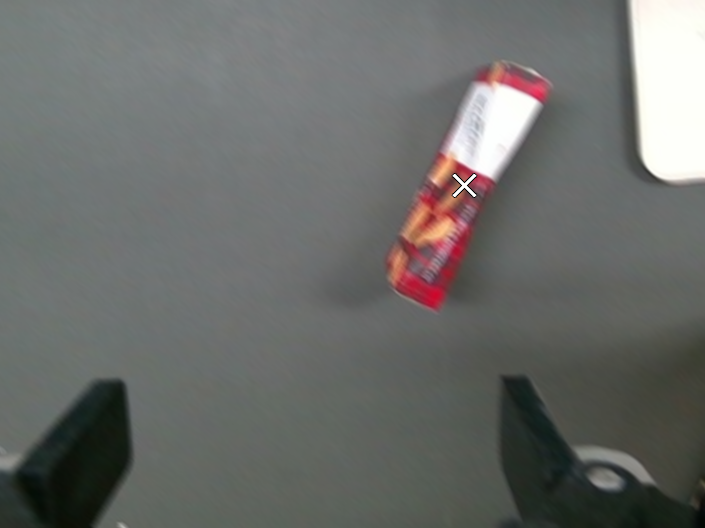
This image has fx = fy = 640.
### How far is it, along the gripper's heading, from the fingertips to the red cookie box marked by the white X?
About 36.7 centimeters along the axis.

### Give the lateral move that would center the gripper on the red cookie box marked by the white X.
Roughly 10.3 centimeters to the right for the red cookie box marked by the white X.

